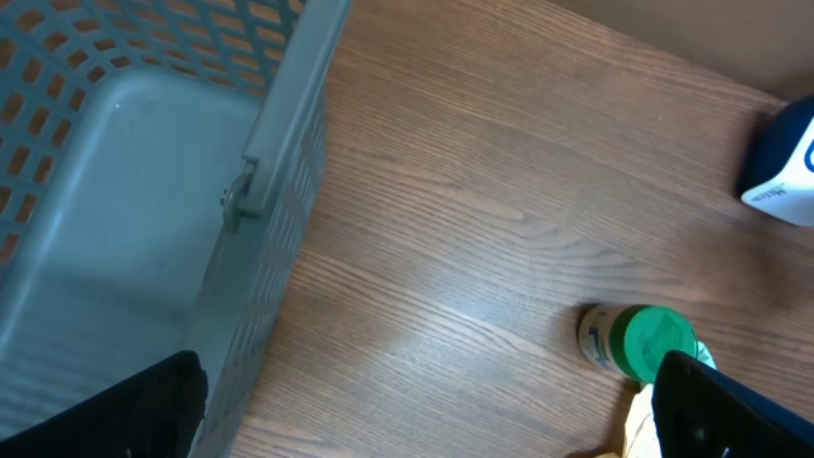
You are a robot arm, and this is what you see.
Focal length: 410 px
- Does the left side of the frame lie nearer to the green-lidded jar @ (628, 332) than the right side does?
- no
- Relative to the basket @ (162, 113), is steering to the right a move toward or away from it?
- away from
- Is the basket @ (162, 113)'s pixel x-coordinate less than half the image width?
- yes
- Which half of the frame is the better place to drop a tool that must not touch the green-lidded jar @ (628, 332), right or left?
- left
